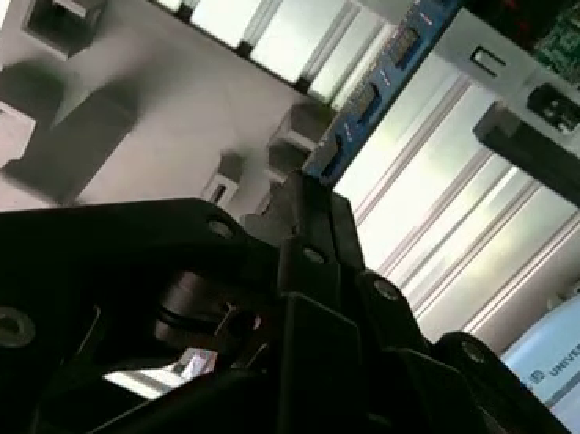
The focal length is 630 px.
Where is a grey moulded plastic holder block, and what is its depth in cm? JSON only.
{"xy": [68, 0], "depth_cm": 30.9}
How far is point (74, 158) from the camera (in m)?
0.30
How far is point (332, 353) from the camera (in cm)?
9.3
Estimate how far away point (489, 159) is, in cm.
38.5
